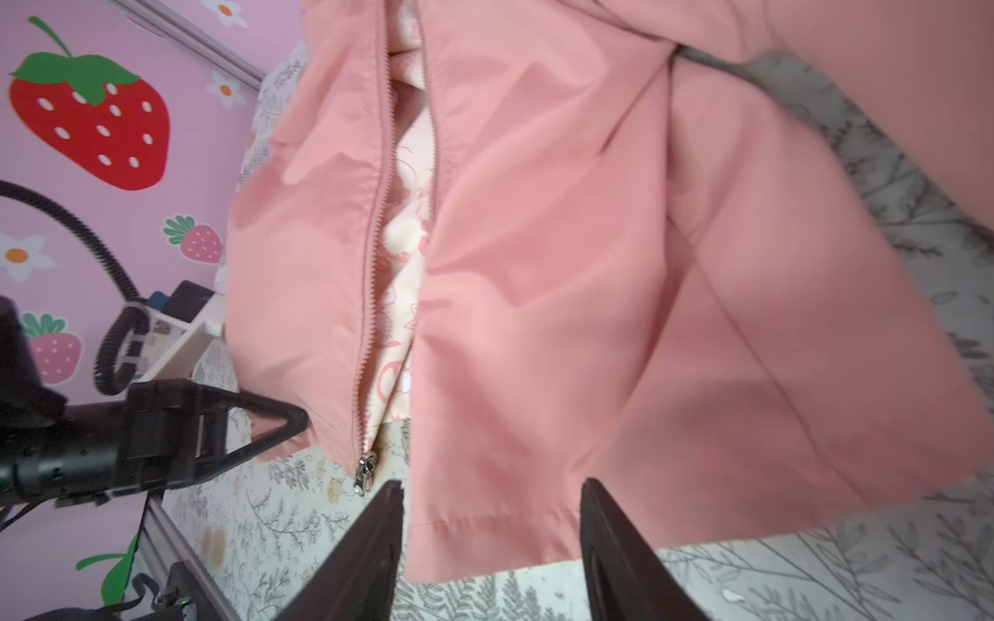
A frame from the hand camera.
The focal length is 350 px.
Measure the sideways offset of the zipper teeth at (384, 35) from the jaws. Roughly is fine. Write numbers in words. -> eight centimetres left
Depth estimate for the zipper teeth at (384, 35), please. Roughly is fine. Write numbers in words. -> twenty-eight centimetres
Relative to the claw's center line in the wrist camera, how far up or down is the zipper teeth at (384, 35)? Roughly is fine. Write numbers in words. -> fourteen centimetres up
